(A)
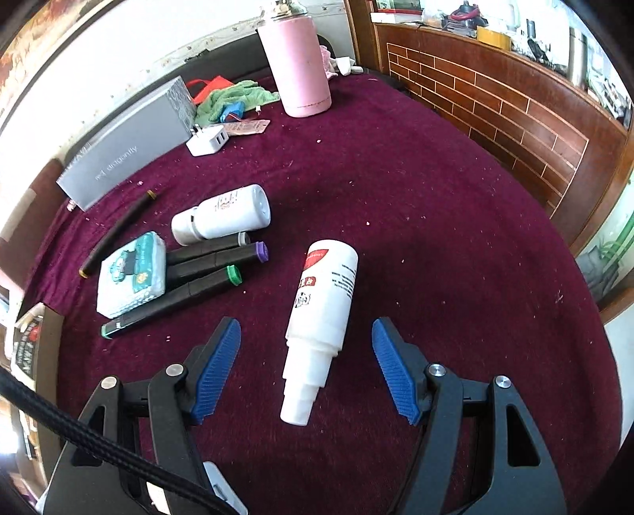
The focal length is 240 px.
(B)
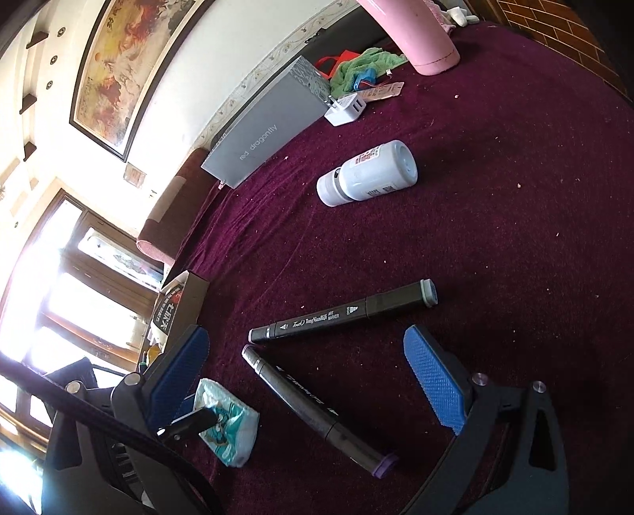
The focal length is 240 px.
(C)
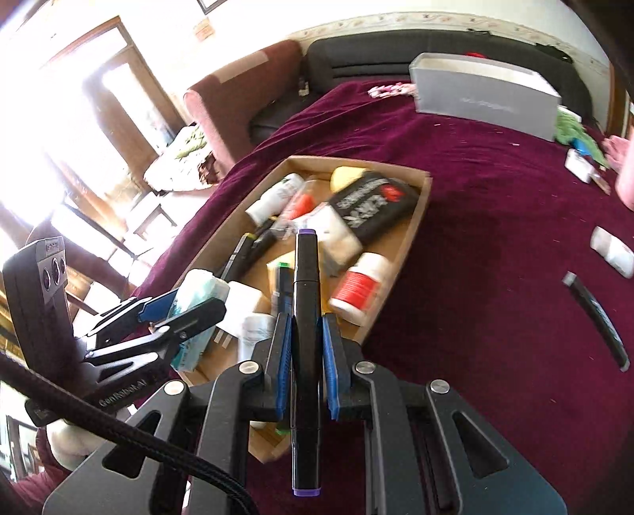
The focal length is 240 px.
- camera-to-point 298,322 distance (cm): 10.7
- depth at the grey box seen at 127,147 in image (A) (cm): 28.8
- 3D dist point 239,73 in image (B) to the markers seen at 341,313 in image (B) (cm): 174.5
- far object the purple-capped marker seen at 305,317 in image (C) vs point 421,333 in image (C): point 421,333 in image (C)
